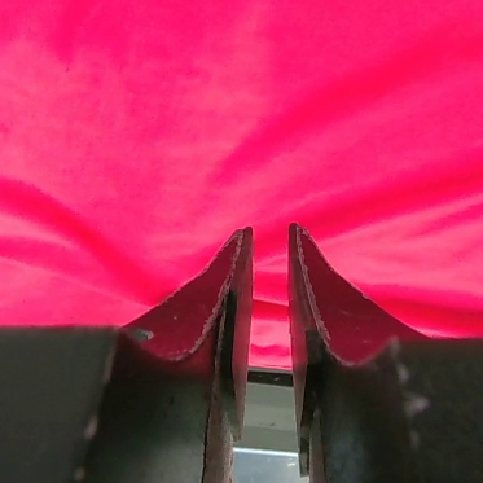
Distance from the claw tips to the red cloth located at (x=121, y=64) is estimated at 102mm.
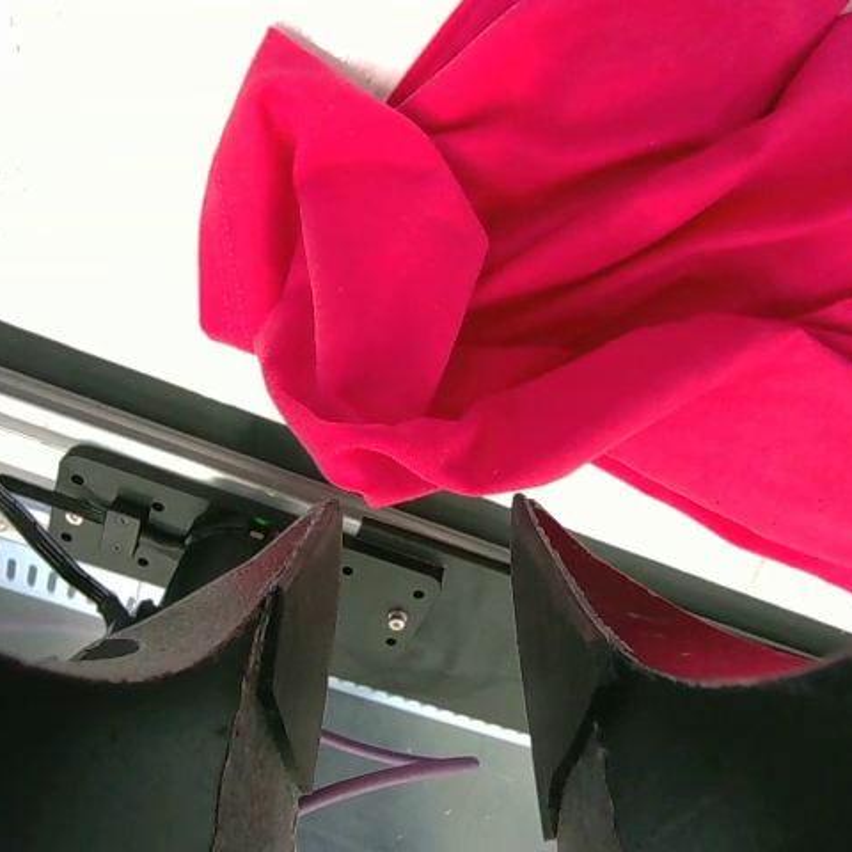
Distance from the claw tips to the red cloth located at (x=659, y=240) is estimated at 173mm.
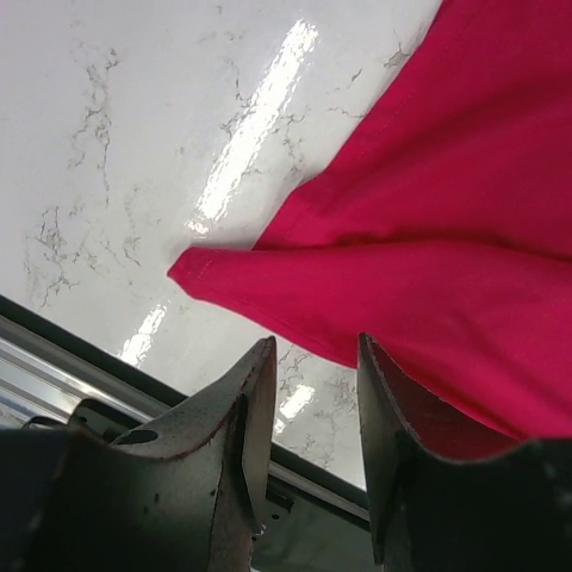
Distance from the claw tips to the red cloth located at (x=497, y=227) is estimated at 173mm.
